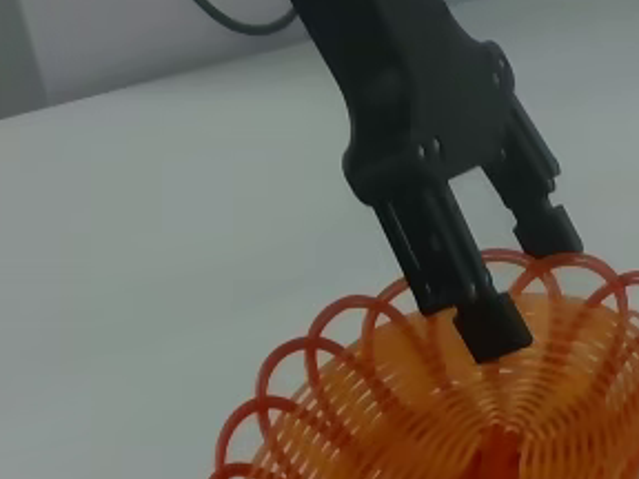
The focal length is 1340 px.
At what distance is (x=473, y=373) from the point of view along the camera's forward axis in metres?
0.420

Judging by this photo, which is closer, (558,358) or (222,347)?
(558,358)

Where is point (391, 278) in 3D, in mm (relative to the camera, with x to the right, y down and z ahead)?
(29, 16, 542)

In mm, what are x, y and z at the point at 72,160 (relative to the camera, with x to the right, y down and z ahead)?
(-132, -42, 736)

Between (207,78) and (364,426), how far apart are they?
0.462 metres

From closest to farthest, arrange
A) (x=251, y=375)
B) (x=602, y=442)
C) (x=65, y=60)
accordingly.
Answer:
(x=602, y=442) → (x=251, y=375) → (x=65, y=60)

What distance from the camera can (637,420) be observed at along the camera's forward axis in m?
0.366

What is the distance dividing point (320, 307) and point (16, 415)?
0.123m

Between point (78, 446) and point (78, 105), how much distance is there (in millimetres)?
390

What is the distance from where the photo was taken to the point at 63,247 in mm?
630

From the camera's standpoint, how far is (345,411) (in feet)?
1.318

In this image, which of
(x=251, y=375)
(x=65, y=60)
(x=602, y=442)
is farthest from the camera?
(x=65, y=60)

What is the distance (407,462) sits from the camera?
1.291 ft

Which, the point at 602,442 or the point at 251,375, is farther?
the point at 251,375

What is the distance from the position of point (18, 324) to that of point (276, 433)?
0.695 ft

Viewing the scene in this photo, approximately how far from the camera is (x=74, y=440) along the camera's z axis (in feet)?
1.550

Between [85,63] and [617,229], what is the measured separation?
1.306ft

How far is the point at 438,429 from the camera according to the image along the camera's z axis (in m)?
0.404

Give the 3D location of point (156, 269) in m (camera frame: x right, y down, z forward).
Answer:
(-0.071, 0.013, 0.589)

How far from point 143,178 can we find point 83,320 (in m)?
0.152

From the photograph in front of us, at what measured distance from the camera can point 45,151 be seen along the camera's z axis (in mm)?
755

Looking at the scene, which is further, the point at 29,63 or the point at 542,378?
the point at 29,63

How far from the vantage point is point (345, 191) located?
0.632 m
